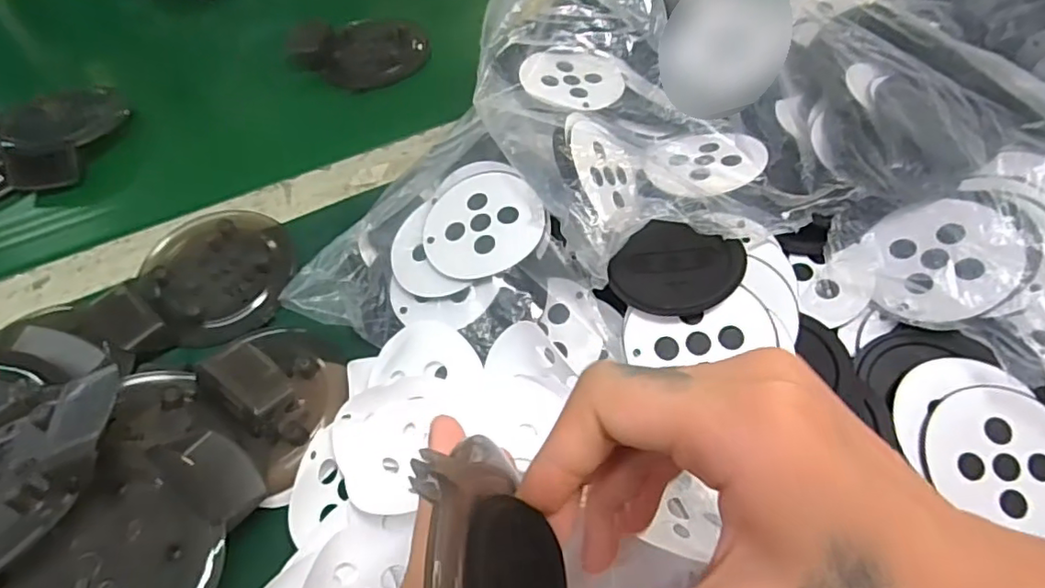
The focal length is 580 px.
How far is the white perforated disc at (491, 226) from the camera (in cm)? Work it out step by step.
Opposite edges: (424, 225), (546, 225)
Physical size ≈ 6.0 cm
Apparent size = 546 − 424 = 122 px
Depth = focal length × physical size ÷ apparent size = 580 × 6.0 ÷ 122 = 28.5 cm
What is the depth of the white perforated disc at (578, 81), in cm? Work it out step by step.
Opposite edges: (519, 79), (625, 82)
Physical size ≈ 6.3 cm
Apparent size = √((625 − 519)² + (82 − 79)²) = 106 px
Depth = focal length × physical size ÷ apparent size = 580 × 6.3 ÷ 106 = 34.5 cm
